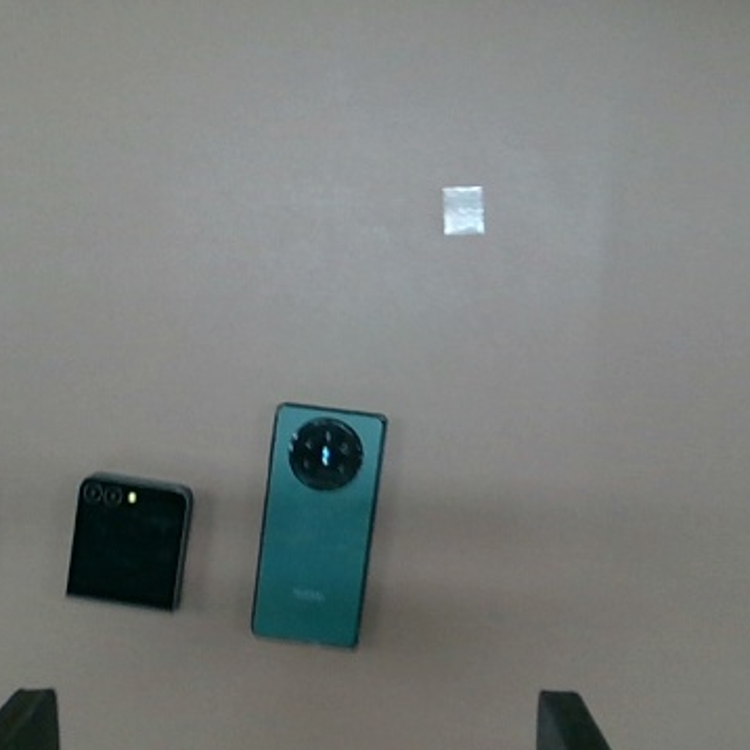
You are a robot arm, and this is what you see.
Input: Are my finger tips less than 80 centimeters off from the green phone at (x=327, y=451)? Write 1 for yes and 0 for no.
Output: 1
